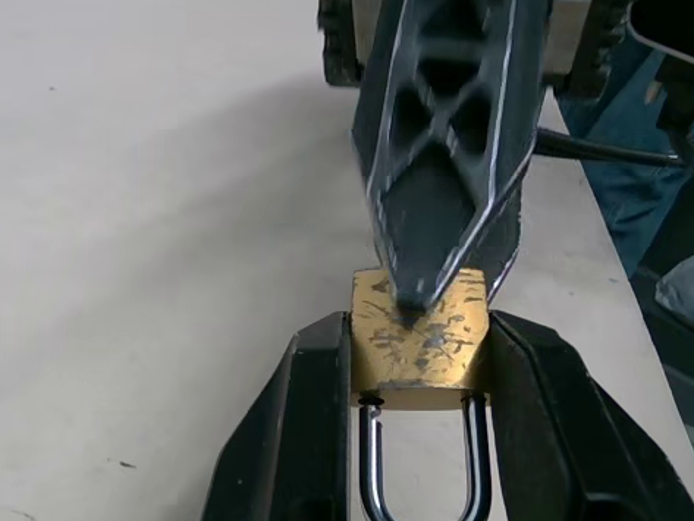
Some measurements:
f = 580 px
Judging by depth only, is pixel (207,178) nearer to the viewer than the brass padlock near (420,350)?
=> no
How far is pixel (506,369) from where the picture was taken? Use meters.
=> around 0.082 m
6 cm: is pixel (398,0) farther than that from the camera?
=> yes
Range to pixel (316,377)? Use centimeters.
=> around 7.4 cm
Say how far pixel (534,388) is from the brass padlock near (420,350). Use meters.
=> around 0.021 m
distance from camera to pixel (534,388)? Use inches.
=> around 2.8 in
